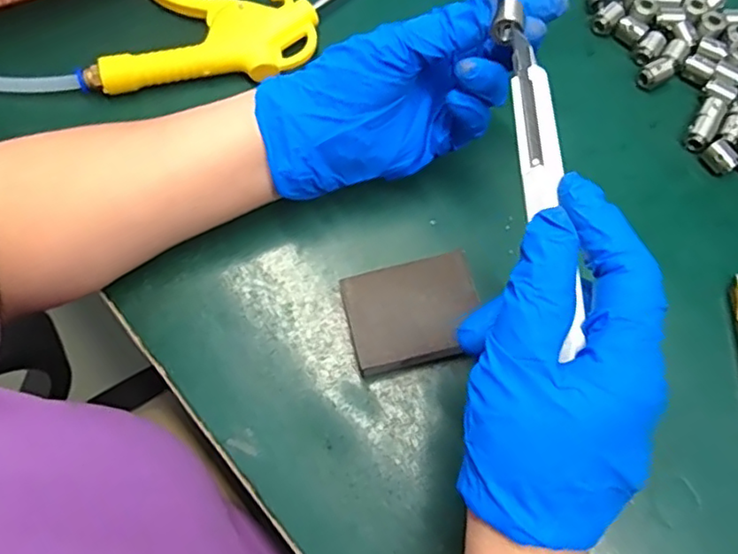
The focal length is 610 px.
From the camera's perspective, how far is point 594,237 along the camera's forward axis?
0.216 meters

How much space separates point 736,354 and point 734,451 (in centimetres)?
5.1

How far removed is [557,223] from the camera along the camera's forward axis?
0.700 feet

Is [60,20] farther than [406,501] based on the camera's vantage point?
Yes

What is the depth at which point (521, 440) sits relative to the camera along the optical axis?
8.20 inches

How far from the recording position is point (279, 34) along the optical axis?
0.380 metres

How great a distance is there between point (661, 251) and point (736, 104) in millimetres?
109

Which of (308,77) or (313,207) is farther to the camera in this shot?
(313,207)

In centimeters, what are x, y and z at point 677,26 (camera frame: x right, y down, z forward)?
(20.2, -16.4, 38.2)

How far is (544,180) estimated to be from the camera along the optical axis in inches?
9.25

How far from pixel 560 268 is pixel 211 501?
19.8 centimetres

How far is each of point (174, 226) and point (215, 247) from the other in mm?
34

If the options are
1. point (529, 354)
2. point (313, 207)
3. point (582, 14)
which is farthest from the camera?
point (582, 14)

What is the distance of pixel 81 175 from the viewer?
297mm

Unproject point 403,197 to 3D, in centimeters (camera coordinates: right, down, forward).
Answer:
(2.1, -4.8, 36.2)

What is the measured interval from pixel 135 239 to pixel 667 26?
0.355m

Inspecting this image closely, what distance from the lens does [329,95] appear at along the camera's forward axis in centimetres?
29.1

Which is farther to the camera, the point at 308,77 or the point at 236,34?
the point at 236,34

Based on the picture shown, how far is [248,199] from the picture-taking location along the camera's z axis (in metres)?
0.323

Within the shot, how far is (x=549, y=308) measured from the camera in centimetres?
21.0

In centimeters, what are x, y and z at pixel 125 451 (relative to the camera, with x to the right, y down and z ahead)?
(-10.6, 7.6, 27.4)

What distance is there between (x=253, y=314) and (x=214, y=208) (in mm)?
61

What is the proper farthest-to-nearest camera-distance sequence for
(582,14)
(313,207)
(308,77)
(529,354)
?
1. (582,14)
2. (313,207)
3. (308,77)
4. (529,354)
